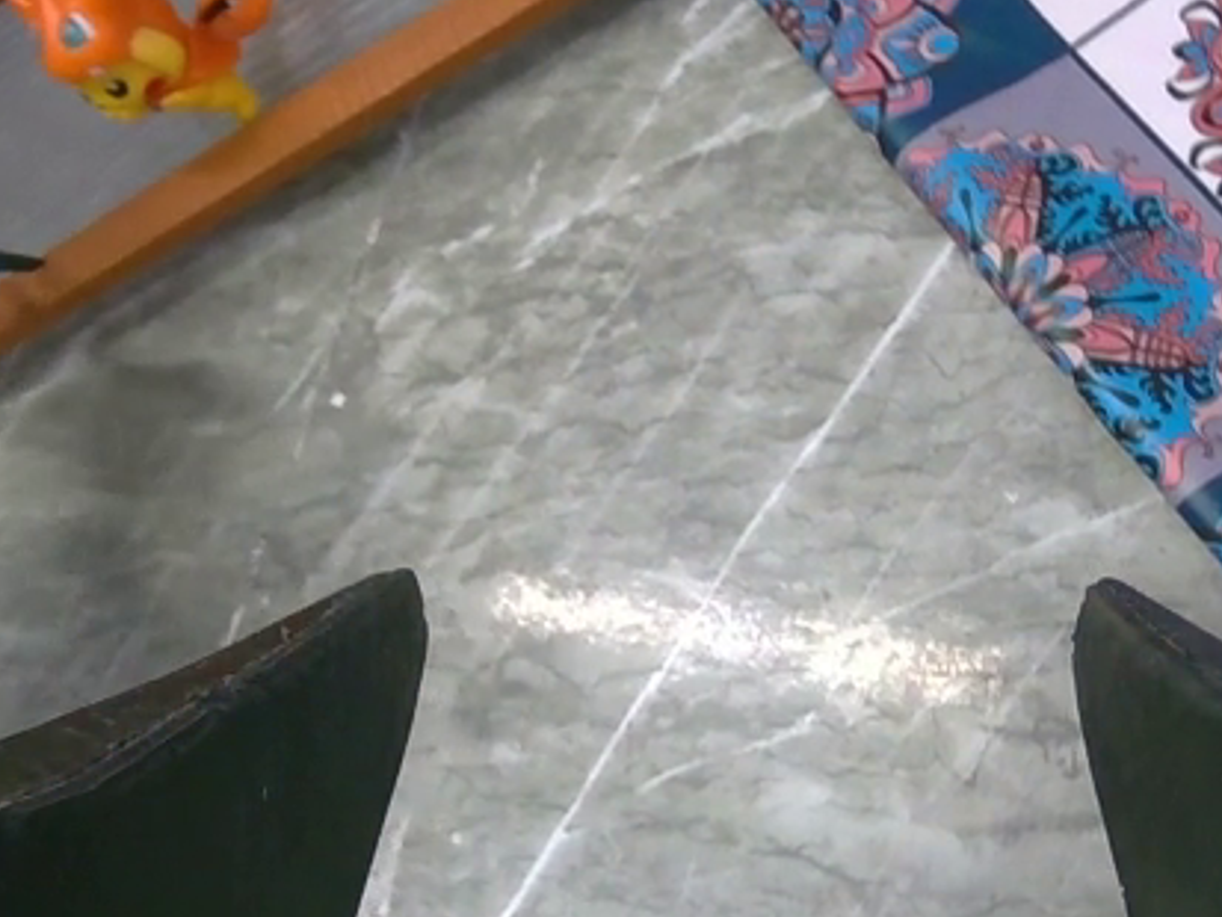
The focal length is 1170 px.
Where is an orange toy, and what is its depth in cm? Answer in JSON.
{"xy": [116, 39], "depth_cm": 32.4}
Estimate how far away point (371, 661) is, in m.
0.133
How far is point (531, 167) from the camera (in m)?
0.349
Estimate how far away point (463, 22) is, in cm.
34.6
